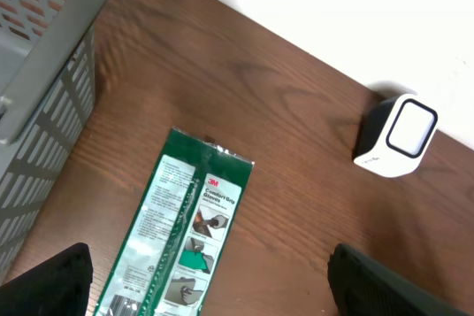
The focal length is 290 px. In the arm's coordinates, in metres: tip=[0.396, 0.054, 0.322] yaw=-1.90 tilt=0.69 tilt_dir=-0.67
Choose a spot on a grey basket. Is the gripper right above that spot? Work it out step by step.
Grey basket: pixel (10, 90)
Going straight down, the gripper lands at: (145, 222)
Offset right in the image: about -0.084 m
Offset up in the image: about 0.072 m
Image right, in the arm's axes = (cos(yaw), sin(yaw)) = (cos(-1.90), sin(-1.90)) = (-0.323, -0.946)
Image up, in the arm's axes = (-sin(yaw), cos(yaw)) = (0.946, -0.323)
Move = offset right * image right + offset up * image up = -0.084 * (-0.323, -0.946) + 0.072 * (0.946, -0.323) = (0.095, 0.056) m
Target = tip + move = (0.396, 0.054) + (0.095, 0.056) = (0.491, 0.110) m
Length of the move = sqrt(0.095^2 + 0.056^2) = 0.110 m
Lined up (within 0.02 m)? 0.110 >= 0.02, so no
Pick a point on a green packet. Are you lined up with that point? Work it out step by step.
Green packet: pixel (169, 255)
Going straight down, the gripper lands at: (145, 222)
Offset right in the image: about 0.034 m
Offset up in the image: about -0.043 m
Image right, in the arm's axes = (cos(yaw), sin(yaw)) = (cos(-1.90), sin(-1.90)) = (-0.323, -0.946)
Image up, in the arm's axes = (-sin(yaw), cos(yaw)) = (0.946, -0.323)
Move = offset right * image right + offset up * image up = 0.034 * (-0.323, -0.946) + (-0.043) * (0.946, -0.323) = (-0.052, -0.018) m
Target = tip + move = (0.396, 0.054) + (-0.052, -0.018) = (0.344, 0.036) m
Length of the move = sqrt((-0.052)^2 + (-0.018)^2) = 0.055 m
Lined up (within 0.02 m)? 0.055 >= 0.02, so no
